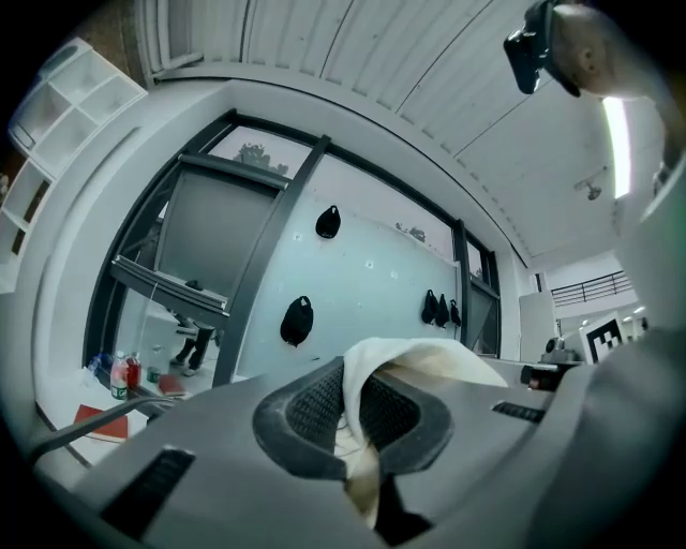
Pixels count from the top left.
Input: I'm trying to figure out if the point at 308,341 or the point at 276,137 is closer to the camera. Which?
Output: the point at 308,341
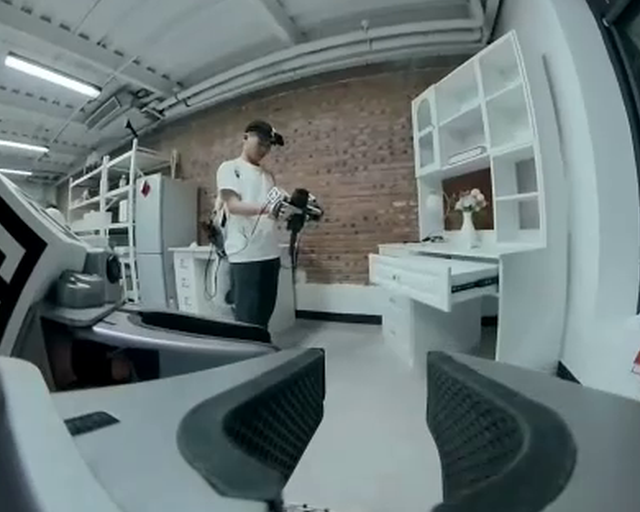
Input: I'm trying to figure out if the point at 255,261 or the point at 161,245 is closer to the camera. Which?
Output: the point at 255,261
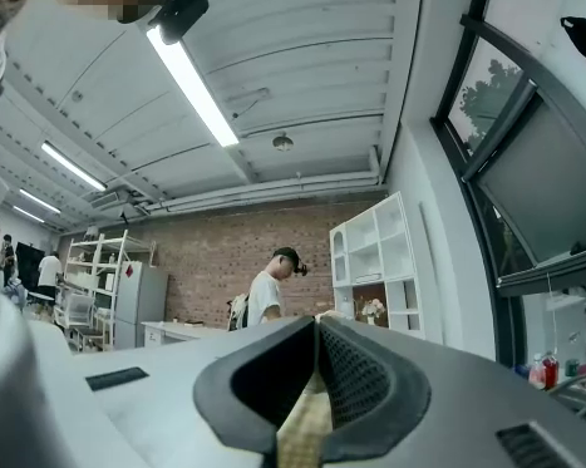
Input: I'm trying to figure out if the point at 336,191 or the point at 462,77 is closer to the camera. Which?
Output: the point at 462,77
